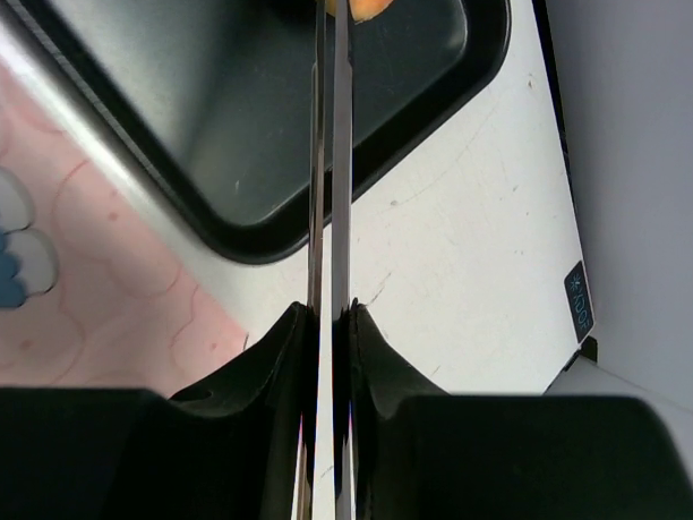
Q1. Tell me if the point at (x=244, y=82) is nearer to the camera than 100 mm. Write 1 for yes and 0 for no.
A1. 0

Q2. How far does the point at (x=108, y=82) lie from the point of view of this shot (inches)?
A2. around 7.4 in

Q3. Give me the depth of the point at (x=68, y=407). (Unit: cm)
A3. around 3.3 cm

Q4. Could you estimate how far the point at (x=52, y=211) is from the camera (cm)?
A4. around 18.9 cm

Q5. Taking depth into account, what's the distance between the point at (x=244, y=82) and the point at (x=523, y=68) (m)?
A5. around 0.225 m

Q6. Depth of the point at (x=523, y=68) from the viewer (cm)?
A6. around 33.4 cm

